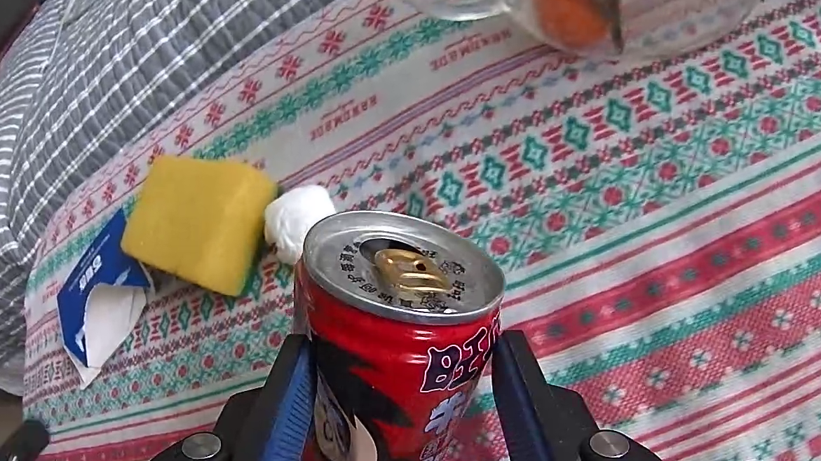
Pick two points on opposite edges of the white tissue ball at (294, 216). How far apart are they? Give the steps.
Physical size ≈ 3.3 cm
Opposite edges: (273, 244), (319, 186)
Size in the image = √((319 - 273)² + (244 - 186)²) = 74 px
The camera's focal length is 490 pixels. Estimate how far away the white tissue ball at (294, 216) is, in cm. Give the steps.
Distance from the camera = focal length · physical size / size in the image = 490 · 3.3 / 74 = 21.9 cm
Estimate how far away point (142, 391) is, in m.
0.245
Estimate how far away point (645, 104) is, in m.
0.169
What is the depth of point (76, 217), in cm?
36.3
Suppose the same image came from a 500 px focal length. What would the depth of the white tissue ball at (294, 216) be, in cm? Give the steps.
Distance from the camera = focal length · physical size / size in the image = 500 · 3.3 / 74 = 22.3 cm
